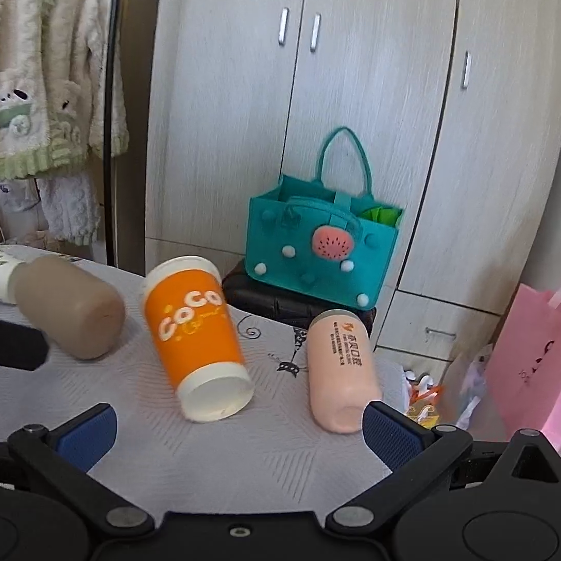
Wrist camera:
### Answer false or true: the orange cup would be the shorter one if set beside the teal felt bag at (315, 240). Answer in JSON.
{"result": "true"}

### Would recording the width of the orange cup in place of the width of the teal felt bag at (315, 240) underestimate or overestimate the true width of the teal felt bag at (315, 240)? Answer in JSON.
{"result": "underestimate"}

